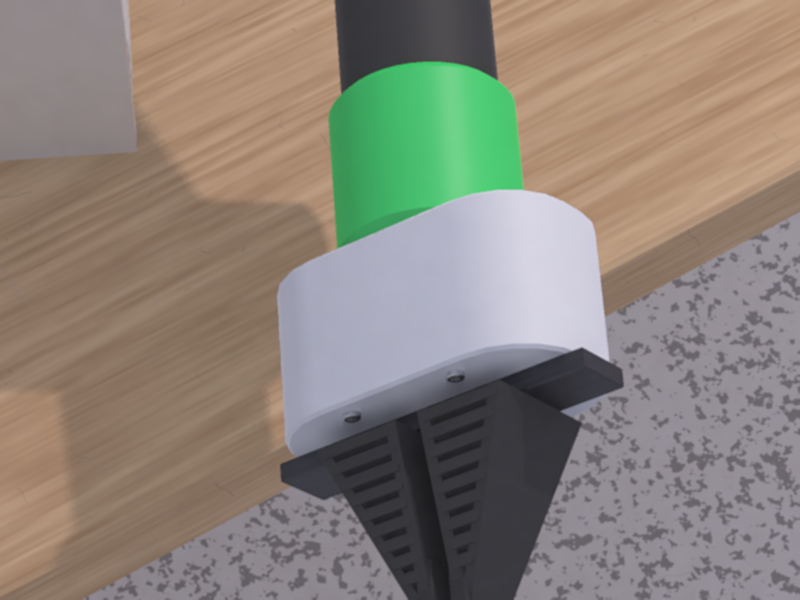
In camera coordinates, the spot at pixel 549,53 has a depth of 1.06 m.
In this image, the depth of the spot at pixel 221,304 is roughly 1.00 m.
The camera is separated from the spot at pixel 498,45 by 1.06 m.
Seen from the camera, the spot at pixel 645,49 lies at a depth of 1.06 m.
Between the spot at pixel 495,342 and the spot at pixel 549,53, the distance is 0.27 m.
